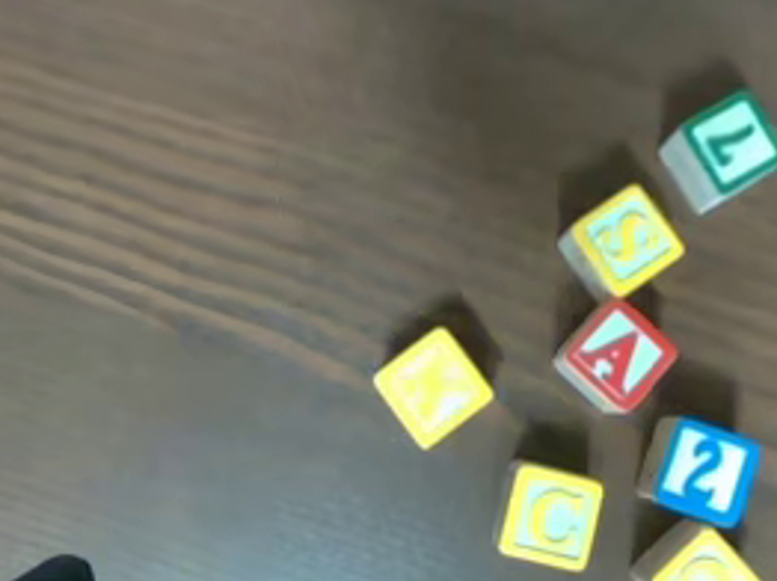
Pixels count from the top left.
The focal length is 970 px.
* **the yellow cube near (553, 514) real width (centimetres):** 2.9
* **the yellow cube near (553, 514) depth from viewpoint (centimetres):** 32.1
